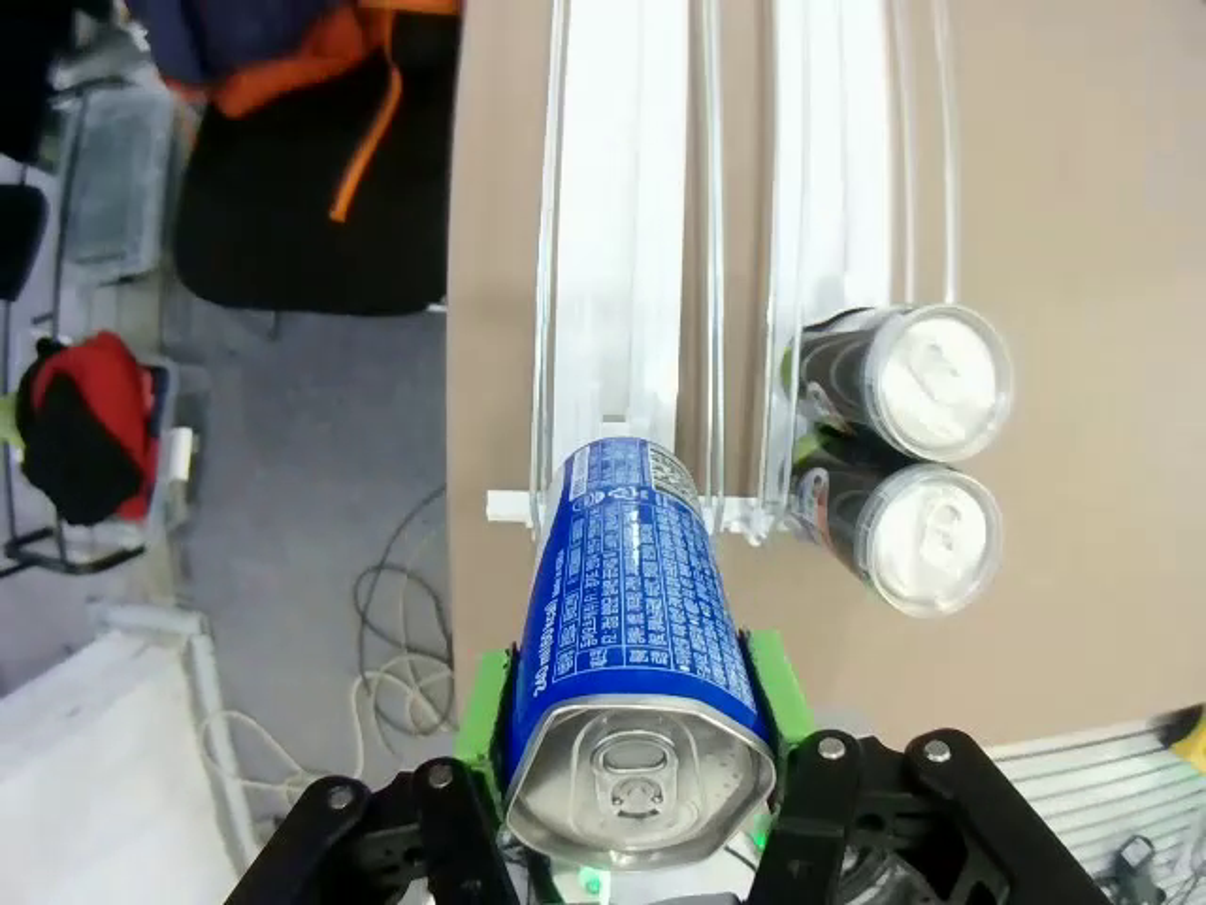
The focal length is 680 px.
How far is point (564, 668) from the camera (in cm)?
11.8
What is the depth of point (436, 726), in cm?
140.6
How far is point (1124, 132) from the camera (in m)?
0.327
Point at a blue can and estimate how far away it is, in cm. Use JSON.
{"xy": [637, 753], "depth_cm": 11.5}
